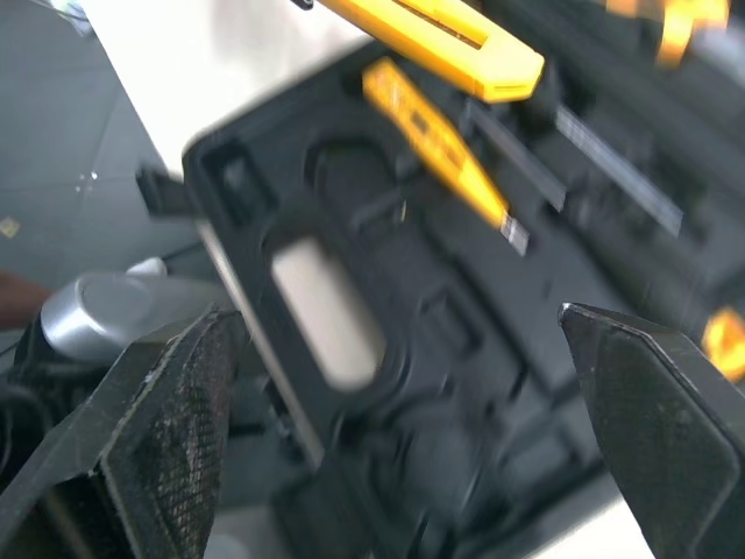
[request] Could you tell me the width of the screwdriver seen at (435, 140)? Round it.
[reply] 2 cm
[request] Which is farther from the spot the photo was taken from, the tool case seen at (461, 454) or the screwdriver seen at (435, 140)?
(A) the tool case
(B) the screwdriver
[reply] (B)
